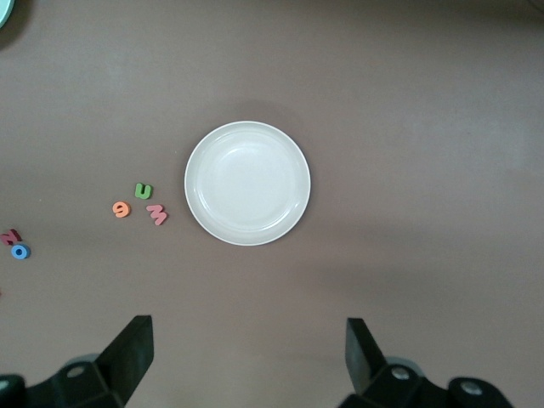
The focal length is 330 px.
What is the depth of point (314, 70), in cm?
51.1
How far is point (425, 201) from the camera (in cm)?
55.3
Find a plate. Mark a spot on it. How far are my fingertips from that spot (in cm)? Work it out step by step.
Where the fingertips would meet: at (252, 325), depth ≈ 16.4 cm
Plate: at (248, 183), depth ≈ 53.7 cm
Forward = object depth - fingertip depth = 53.7 - 16.4 = 37.3 cm
Right of the fingertips ≈ -3.1 cm
Down from the fingertips ≈ -9.6 cm
Total distance = √(forward² + right² + down²) = √(37.3² + (-3.1)² + (-9.6)²) = 38.6 cm
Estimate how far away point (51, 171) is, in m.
0.532
